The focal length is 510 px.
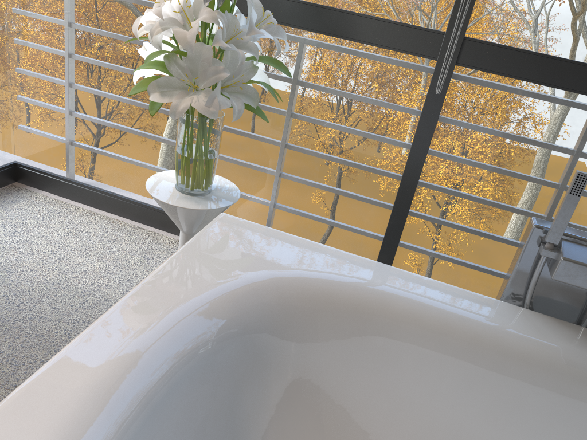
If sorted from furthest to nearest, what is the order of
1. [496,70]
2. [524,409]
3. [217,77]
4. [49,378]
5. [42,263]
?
[42,263] > [496,70] > [217,77] > [524,409] > [49,378]

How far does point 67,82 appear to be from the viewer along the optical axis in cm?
636

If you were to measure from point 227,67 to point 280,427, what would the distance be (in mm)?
962

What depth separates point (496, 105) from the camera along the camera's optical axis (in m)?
30.7

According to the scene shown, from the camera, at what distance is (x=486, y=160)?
29163 mm

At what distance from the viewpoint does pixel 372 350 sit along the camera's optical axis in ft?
4.11

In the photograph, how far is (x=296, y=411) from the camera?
123 centimetres

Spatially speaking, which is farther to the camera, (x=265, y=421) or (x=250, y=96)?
(x=250, y=96)

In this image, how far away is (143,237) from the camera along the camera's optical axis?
7.39ft

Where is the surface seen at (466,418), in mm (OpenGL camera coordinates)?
(415, -488, -1217)

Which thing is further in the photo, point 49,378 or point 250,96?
point 250,96

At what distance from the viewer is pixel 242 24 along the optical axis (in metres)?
1.43

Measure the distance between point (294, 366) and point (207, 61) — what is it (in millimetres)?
816

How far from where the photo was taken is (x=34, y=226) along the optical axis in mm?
2168

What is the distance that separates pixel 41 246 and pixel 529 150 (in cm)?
3252

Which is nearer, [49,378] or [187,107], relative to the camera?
[49,378]

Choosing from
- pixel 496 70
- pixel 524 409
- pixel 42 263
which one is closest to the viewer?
pixel 524 409

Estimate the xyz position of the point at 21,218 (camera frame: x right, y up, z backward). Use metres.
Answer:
(-1.18, -0.02, -2.21)

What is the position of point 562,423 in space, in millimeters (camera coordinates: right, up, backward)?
(619, -480, -1172)

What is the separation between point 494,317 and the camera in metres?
1.26

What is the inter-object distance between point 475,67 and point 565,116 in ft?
45.3

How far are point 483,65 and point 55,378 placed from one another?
5.02 ft

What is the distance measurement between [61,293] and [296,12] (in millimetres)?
1303
